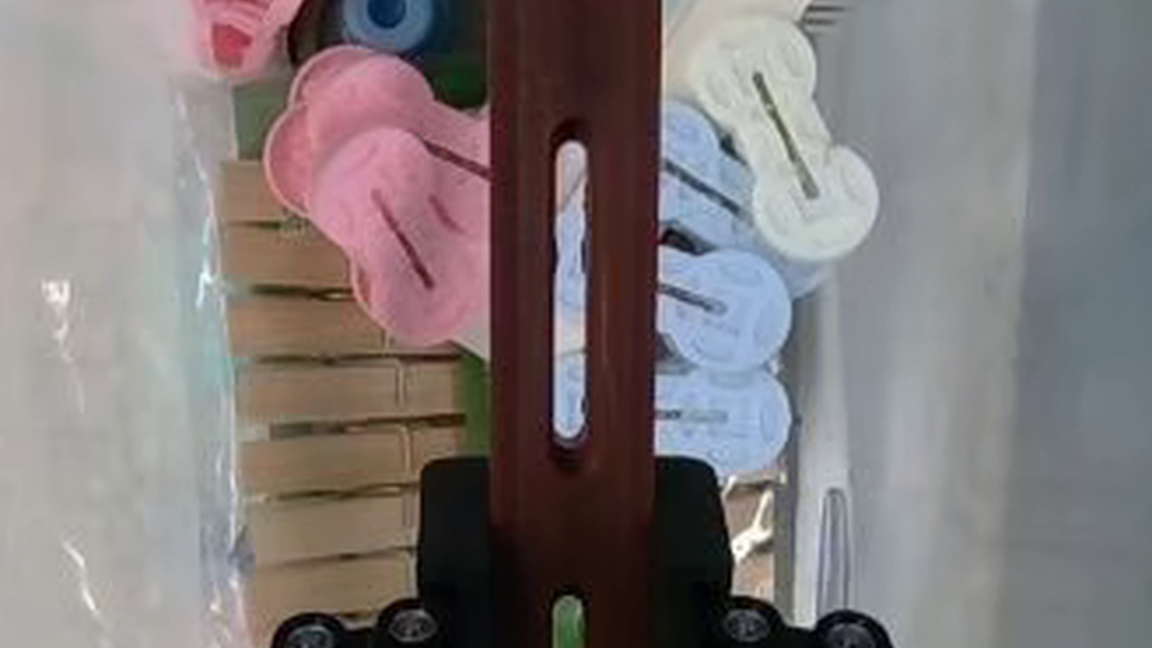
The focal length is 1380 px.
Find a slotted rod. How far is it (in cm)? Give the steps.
Location: (576, 113)
Endpoints: (488, 157), (660, 157)
Span in the image = 660 - 488 = 172 px
Physical span ≈ 1.9 cm
Distance from the camera = focal length * physical span / span in the image = 1380 * 1.9 / 172 = 15.2 cm
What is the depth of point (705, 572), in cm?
16.1
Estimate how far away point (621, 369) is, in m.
0.159
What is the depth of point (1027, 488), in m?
0.297
